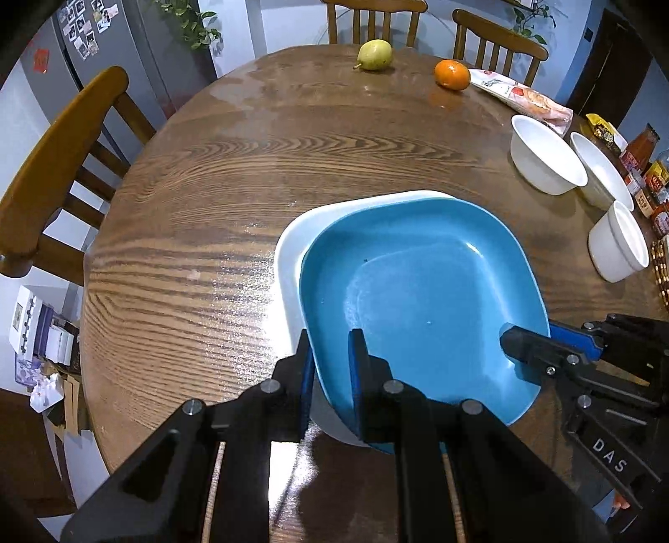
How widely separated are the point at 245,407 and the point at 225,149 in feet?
0.835

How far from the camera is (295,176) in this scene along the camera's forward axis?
0.688ft

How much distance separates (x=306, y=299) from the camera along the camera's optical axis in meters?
0.120

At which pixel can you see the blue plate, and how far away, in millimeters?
[421, 292], 135 millimeters

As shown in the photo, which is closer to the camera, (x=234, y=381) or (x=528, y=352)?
(x=528, y=352)

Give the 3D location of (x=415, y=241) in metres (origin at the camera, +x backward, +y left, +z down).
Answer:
(-0.145, -0.047, -0.019)

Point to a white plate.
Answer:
(292, 251)

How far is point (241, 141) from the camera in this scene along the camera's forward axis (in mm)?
236

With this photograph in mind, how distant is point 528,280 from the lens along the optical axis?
113mm

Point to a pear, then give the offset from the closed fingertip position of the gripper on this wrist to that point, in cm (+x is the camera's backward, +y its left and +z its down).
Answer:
(374, 55), offset (-15.1, -5.9, -36.7)

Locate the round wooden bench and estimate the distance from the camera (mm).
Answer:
(209, 188), 208 mm

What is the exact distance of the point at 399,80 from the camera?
305 mm

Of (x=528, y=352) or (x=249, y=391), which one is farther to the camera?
(x=528, y=352)

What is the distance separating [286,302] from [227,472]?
0.098m

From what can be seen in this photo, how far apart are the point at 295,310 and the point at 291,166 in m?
0.144

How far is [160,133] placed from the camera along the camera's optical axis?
0.863ft

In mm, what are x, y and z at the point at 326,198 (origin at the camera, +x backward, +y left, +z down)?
(-199, 8, -60)

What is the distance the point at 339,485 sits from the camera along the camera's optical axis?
11.4cm

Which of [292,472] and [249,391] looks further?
[292,472]

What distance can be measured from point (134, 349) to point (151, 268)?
0.226 feet

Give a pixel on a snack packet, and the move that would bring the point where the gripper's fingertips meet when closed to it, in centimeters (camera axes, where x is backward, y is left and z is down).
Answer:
(522, 98), offset (-12.9, -30.4, -32.1)

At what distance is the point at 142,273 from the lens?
0.172m
